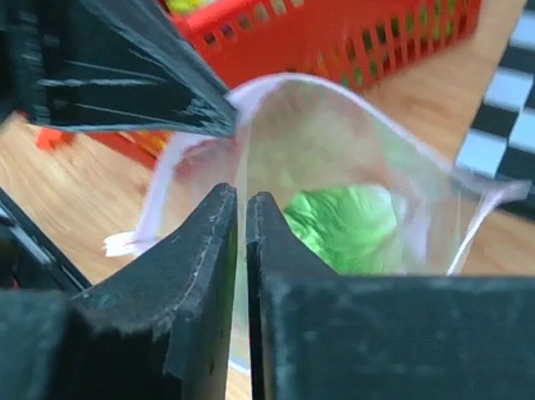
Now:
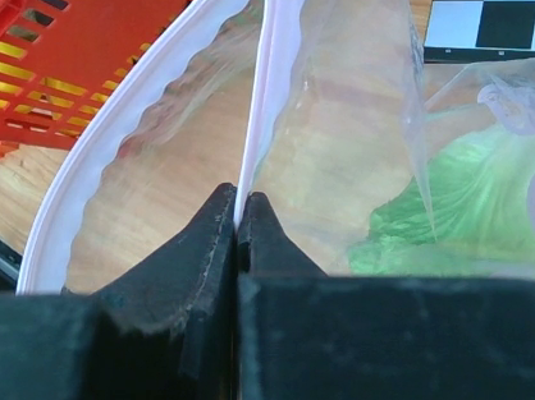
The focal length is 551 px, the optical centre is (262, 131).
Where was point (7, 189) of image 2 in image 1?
[50, 178]
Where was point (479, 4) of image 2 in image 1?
[503, 143]
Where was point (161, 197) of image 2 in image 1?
hidden
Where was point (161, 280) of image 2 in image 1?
on the gripper
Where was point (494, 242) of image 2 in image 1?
hidden
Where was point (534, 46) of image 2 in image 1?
out of view
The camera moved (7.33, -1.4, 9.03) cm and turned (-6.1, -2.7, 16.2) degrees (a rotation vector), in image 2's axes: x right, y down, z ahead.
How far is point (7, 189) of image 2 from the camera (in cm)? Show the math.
Match in image 1: (50, 178)
Lens distortion: small
Corrected for the turn = (50, 178) rotated by (6.1, 2.7, -16.2) degrees = (93, 172)
Parallax in x = 93 - 7 = 86 px
Pixels from centre = 93 - 262 = -169 px
Depth = (focal length × move right - pixels from centre × move ahead) / parallax = (551 × 7.33 - (-169) × 9.03) / 86 = (4038.83 - (-1526.07)) / 86 = 5564.9 / 86 = 64.7 cm
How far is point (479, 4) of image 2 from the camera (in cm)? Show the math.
Match in image 1: (503, 143)
Lens distortion: small
Corrected for the turn = (503, 143) rotated by (6.1, 2.7, -16.2) degrees = (522, 11)
Parallax in x = 522 - 479 = 43 px
Pixels from centre = 522 - 262 = 260 px
Depth = (focal length × move right - pixels from centre × move ahead) / parallax = (551 × 7.33 - 260 × 9.03) / 43 = (4038.83 - 2347.8) / 43 = 1691.03 / 43 = 39.3 cm
